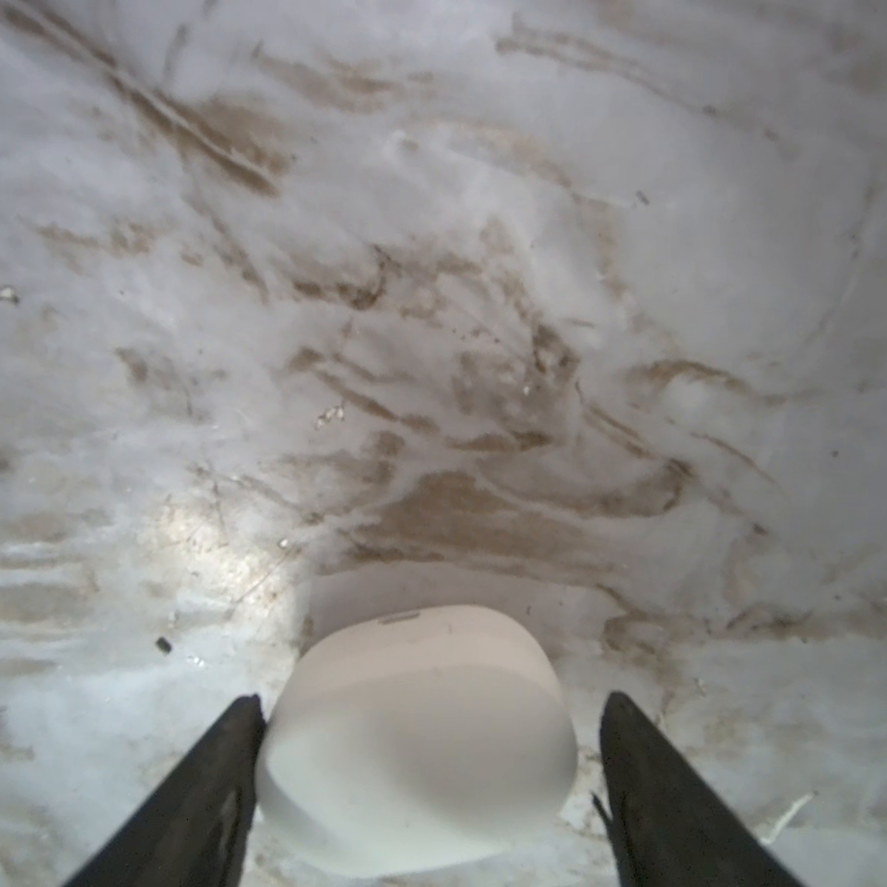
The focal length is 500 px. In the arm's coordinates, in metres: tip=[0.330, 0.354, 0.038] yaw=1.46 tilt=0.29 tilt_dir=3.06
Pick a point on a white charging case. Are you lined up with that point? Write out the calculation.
White charging case: pixel (418, 738)
Spot straight below the gripper: (428, 722)
Gap right in the picture ≈ -0.002 m
Gap up in the picture ≈ 0.006 m (measured in the arm's xy plane; from this camera angle, the point appears below the landing spot)
Picture right, in the arm's axes = (cos(yaw), sin(yaw)) = (cos(1.46), sin(1.46)) = (0.111, 0.994)
Picture up, in the arm's axes = (-sin(yaw), cos(yaw)) = (-0.994, 0.111)
Move = gap right * picture right + gap up * picture up = -0.002 * (0.111, 0.994) + 0.006 * (-0.994, 0.111) = (-0.006, -0.001) m
Target = tip + move = (0.330, 0.354) + (-0.006, -0.001) = (0.324, 0.353) m
Length of the move = sqrt((-0.006)^2 + (-0.001)^2) = 0.006 m
Lined up (within 0.02 m)? 0.006 < 0.02, so yes
